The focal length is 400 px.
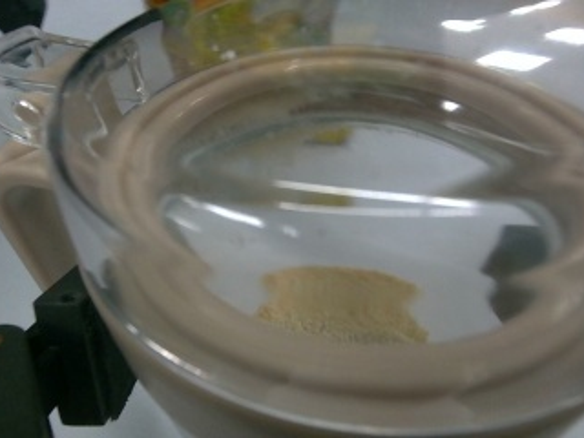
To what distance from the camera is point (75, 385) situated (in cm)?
7.1

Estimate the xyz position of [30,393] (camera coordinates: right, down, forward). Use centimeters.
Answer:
(-3.6, 2.4, 5.5)

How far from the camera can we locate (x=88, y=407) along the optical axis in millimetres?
72

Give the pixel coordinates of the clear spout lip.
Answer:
(19, 70)

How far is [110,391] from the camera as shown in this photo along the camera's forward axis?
2.90 inches

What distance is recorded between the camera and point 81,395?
7.2cm

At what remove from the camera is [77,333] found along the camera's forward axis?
69 millimetres

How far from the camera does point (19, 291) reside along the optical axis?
17.8 cm

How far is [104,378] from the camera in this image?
2.86 inches

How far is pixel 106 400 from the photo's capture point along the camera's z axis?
0.074 m
